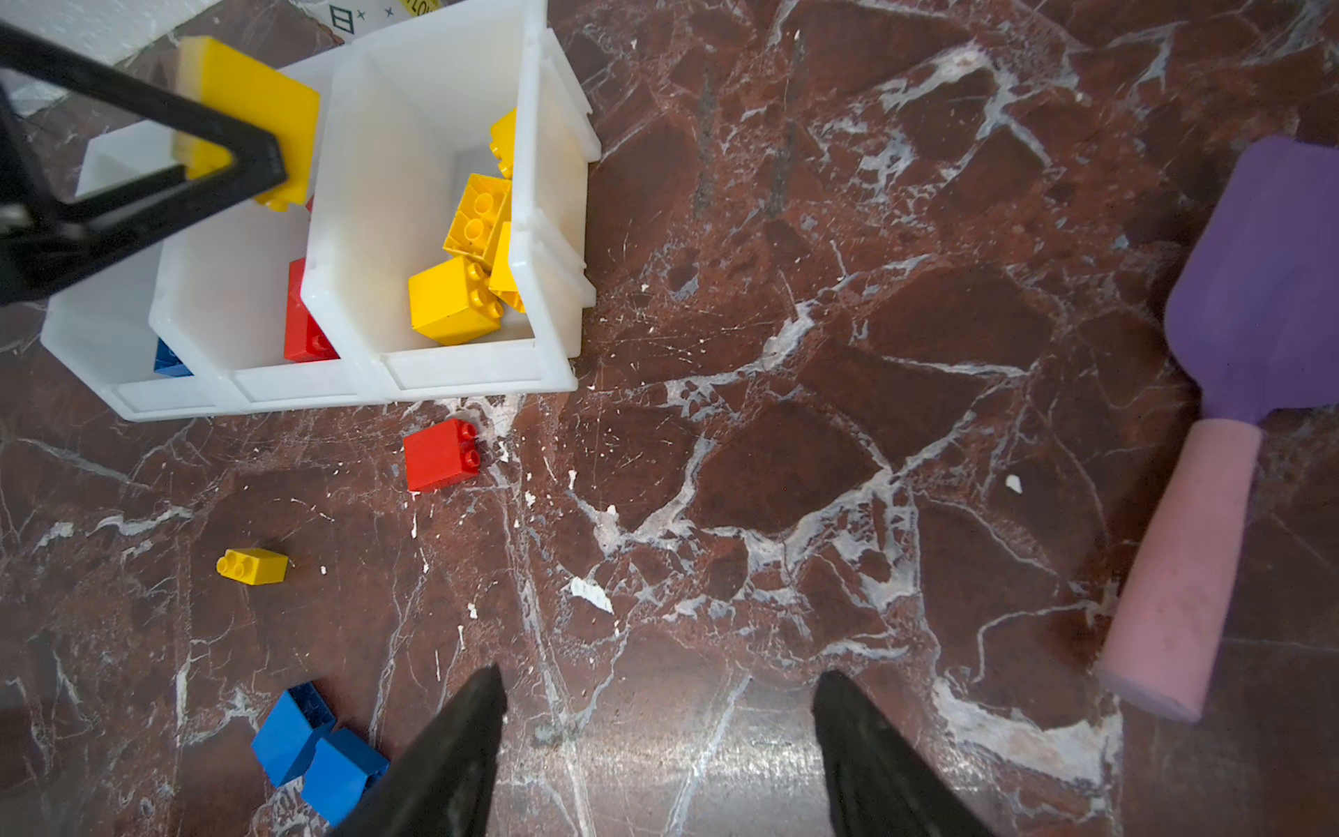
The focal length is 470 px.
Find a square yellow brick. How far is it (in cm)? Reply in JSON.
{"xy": [453, 303], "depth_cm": 26.6}
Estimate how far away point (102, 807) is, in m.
0.330
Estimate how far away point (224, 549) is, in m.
0.337
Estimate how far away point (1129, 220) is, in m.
0.206
